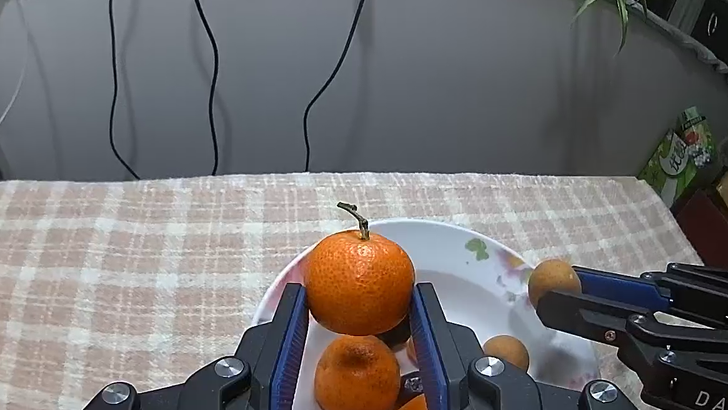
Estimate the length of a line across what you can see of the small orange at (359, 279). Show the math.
True size ≈ 3.3 cm
Edge pixels: (330, 330), (384, 238)
Apparent size = sqrt((384 - 330)^2 + (330 - 238)^2) = 107 px
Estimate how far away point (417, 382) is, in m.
0.154
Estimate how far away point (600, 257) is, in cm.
27.4
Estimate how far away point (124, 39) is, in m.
0.318
